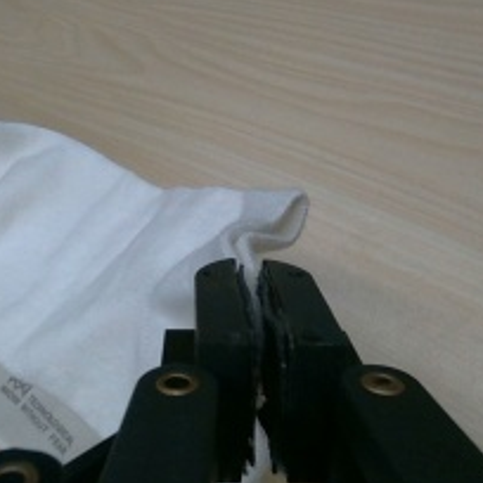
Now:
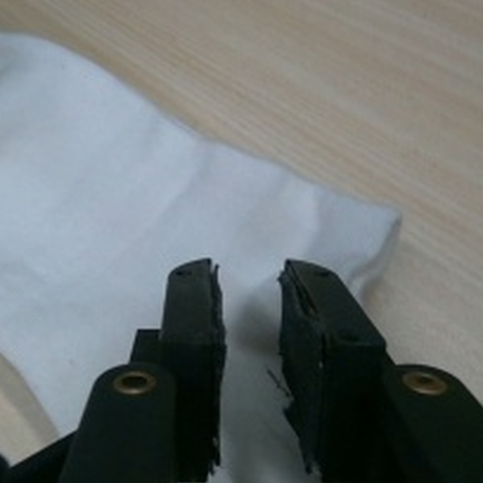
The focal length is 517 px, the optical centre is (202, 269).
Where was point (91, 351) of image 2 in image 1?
hidden
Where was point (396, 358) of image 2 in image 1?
hidden
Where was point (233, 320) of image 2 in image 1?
hidden
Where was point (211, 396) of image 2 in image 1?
on the gripper
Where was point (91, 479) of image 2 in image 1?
on the gripper
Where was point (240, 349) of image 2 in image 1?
hidden
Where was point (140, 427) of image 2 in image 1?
on the gripper
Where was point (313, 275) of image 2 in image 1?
on the gripper
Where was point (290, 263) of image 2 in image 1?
on the gripper
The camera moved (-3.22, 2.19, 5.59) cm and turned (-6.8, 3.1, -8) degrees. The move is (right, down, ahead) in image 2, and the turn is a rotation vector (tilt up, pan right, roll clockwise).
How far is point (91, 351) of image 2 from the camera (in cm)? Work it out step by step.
In image 1: hidden, so can't triangulate
Depth by eye ~ 11.0 cm
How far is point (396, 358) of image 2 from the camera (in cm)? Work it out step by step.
In image 1: hidden, so can't triangulate
Depth by eye ~ 12.2 cm
